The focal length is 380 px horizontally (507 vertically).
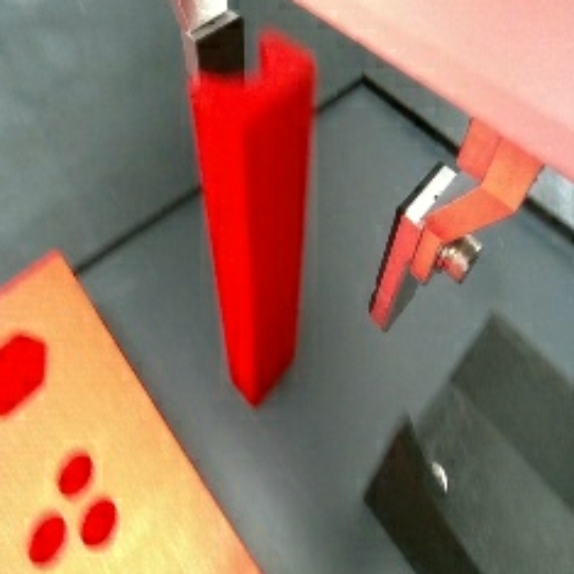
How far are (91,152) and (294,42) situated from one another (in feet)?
0.622

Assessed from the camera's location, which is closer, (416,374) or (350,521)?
(350,521)

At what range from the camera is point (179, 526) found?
0.152 metres

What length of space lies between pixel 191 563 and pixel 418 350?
168 mm

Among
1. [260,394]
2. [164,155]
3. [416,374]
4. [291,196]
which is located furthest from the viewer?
[164,155]

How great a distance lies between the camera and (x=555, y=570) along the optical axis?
18.9cm

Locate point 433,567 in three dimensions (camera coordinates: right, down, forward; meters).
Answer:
(0.065, 0.094, 0.172)

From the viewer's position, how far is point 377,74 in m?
0.378

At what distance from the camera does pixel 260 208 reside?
0.442 ft

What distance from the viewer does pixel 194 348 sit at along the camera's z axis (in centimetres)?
24.6

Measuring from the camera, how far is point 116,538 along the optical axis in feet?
0.489

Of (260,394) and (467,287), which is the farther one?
(467,287)

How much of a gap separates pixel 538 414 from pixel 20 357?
271 millimetres

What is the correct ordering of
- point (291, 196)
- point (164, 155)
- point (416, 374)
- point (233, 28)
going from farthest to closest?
point (164, 155) > point (416, 374) > point (291, 196) > point (233, 28)

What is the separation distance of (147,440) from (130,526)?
0.027 metres

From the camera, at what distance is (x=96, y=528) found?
15.1 centimetres

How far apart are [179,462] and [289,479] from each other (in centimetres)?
7.1

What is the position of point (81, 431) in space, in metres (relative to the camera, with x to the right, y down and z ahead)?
(-0.093, 0.049, 0.168)

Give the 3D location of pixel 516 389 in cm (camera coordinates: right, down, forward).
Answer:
(12.6, 4.2, 21.4)

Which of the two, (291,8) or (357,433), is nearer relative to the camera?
(357,433)

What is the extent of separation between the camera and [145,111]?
0.282 meters

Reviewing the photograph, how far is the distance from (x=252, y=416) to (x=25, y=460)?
0.114 m

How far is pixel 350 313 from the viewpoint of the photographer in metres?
0.261
